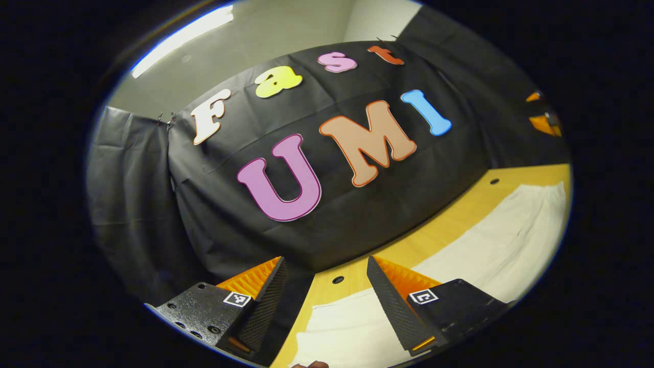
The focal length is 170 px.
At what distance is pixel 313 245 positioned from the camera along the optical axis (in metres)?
0.654

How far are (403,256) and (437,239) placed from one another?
154 millimetres

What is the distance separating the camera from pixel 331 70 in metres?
0.600

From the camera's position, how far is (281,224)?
646 millimetres

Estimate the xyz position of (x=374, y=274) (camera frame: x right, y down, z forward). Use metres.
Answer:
(0.040, 0.082, 0.113)

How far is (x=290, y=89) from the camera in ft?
2.016

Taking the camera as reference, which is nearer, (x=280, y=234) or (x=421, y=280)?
(x=421, y=280)

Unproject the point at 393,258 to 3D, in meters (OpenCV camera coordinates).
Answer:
(0.260, 0.318, 0.543)

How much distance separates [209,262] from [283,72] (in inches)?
46.91

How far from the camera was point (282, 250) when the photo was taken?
2.154ft

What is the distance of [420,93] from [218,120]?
1003 mm

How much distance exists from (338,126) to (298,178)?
0.905 ft

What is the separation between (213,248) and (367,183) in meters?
0.816

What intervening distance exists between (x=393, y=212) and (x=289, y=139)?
0.545 meters

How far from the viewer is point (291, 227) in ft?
2.113

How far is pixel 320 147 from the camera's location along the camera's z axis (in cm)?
61.4

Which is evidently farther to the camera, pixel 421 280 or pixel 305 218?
pixel 305 218

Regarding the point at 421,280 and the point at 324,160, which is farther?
the point at 324,160

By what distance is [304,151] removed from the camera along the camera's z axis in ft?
2.020

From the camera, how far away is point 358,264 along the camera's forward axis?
2.136 feet

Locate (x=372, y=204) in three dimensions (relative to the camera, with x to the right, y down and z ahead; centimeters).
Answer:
(18.2, 8.0, 62.7)
